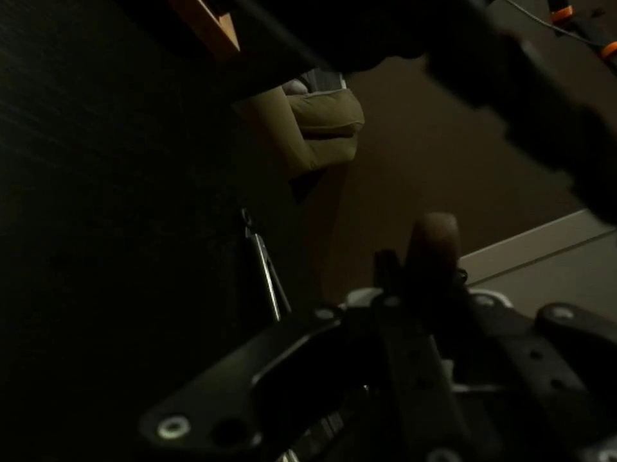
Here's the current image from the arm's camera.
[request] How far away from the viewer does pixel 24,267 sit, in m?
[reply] It's about 0.246 metres away.
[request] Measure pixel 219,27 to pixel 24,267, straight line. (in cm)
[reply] I get 41.2 centimetres.
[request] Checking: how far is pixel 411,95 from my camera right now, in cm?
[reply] Approximately 223.8 centimetres.
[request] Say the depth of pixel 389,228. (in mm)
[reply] Estimated at 2176 millimetres.
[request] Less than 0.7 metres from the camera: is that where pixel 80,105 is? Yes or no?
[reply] Yes
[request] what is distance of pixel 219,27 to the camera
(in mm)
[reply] 563 millimetres or so.
